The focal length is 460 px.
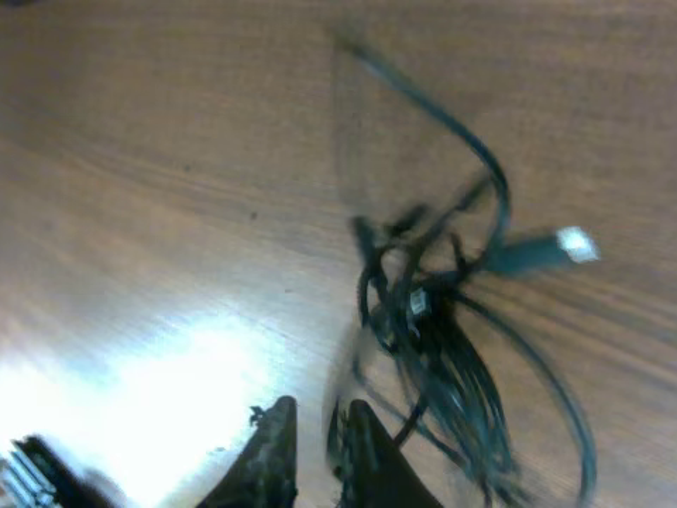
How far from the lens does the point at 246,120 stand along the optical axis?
354 millimetres

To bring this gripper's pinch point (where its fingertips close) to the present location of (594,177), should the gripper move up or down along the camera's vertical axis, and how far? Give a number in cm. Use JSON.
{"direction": "up", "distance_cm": 7.3}

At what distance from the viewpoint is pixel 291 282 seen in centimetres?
32.8

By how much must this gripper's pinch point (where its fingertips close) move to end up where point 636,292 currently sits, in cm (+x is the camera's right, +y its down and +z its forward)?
(14.4, -1.6, 12.5)

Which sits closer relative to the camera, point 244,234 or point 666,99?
point 666,99

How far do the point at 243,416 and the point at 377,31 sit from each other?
0.29m

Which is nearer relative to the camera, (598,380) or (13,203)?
(598,380)

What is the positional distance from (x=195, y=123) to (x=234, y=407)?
0.23 m

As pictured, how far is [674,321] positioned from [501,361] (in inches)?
3.20

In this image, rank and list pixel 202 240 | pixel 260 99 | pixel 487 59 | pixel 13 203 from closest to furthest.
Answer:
pixel 487 59 < pixel 260 99 < pixel 202 240 < pixel 13 203

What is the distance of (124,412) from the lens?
1.402 ft

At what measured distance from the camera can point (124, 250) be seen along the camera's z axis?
17.05 inches

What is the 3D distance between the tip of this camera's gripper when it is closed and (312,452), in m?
0.24

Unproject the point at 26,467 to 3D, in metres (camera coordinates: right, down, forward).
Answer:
(-0.342, 0.234, 0.487)

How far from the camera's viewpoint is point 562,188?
9.36 inches

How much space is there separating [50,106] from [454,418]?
1.775 ft

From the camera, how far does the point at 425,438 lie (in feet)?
0.89

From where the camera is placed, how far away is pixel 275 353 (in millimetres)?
333

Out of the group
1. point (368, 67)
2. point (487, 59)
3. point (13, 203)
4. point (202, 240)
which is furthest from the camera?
point (13, 203)

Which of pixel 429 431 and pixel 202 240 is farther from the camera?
pixel 202 240

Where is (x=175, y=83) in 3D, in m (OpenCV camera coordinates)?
(-0.145, -0.151, 0.400)

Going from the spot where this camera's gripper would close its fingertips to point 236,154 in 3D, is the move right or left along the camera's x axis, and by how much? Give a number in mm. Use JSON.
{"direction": "left", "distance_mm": 78}

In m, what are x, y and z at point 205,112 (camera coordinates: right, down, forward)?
(-0.111, -0.118, 0.378)

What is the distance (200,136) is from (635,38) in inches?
11.94

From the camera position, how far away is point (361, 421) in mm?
80

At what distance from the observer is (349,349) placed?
30.2 centimetres

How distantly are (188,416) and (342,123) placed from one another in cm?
26.9
